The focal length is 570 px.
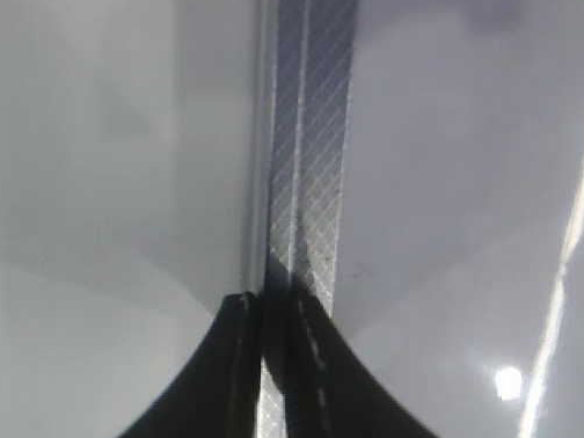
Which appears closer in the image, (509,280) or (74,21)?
(74,21)

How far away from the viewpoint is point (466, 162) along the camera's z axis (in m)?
0.14

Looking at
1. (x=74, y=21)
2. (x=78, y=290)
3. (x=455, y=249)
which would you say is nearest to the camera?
(x=74, y=21)

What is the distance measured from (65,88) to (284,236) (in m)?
0.06

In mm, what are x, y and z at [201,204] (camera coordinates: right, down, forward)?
(-21, -3, 128)

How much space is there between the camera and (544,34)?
0.13 metres

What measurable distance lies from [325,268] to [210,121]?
4.4cm

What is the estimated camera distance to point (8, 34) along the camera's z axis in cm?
10.4

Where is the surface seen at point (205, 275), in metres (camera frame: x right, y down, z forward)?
(-0.020, 0.013, 0.134)

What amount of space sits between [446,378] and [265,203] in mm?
76

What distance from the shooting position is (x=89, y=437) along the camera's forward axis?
142 millimetres

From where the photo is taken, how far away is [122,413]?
14.2 cm

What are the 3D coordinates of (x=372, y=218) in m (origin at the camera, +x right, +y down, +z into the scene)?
(0.019, 0.000, 0.138)

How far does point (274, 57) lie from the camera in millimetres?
116

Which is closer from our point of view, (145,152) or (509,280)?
(145,152)

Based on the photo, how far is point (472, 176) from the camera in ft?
0.46

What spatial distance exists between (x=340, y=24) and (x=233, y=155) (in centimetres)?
3.6

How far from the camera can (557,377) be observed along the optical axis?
0.568 ft

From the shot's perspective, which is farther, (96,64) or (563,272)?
(563,272)

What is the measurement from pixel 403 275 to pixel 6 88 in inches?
3.93

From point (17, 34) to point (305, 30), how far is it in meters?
0.06

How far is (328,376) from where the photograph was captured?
8.7 centimetres

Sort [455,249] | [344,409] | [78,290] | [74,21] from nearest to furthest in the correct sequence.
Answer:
[344,409], [74,21], [78,290], [455,249]
